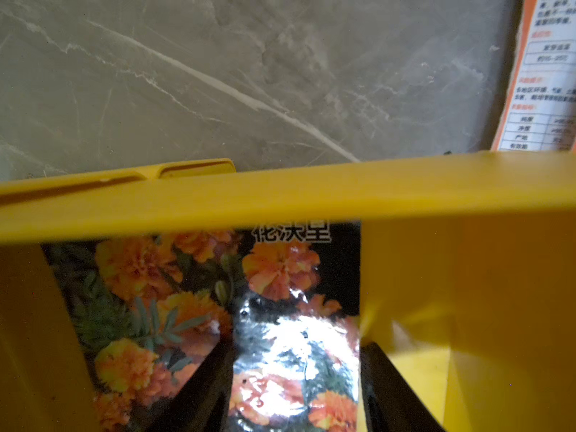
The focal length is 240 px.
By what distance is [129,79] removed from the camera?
15.9 cm

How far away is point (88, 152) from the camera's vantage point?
0.18 m

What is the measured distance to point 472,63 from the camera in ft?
0.41

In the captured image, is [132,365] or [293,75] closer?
[132,365]

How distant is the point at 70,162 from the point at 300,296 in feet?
0.66

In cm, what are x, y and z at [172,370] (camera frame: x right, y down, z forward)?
(-5.0, 6.2, 10.5)

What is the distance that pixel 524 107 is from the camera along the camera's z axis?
0.401 ft

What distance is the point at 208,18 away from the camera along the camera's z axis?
14.1 cm

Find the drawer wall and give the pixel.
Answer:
(276, 194)

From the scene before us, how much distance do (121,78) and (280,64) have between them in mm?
106

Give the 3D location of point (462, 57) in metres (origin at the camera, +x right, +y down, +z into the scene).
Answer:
(0.089, -0.076, 0.124)

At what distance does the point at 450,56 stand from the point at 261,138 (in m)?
0.11

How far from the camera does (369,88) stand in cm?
13.5

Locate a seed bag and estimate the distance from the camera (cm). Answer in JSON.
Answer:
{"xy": [201, 284], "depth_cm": 9.9}

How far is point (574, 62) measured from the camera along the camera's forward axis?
11.4cm

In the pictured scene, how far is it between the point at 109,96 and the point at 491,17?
22.5cm

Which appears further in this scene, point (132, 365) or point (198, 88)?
point (198, 88)

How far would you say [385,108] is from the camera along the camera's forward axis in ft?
0.45

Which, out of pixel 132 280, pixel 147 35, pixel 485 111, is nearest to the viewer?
pixel 132 280
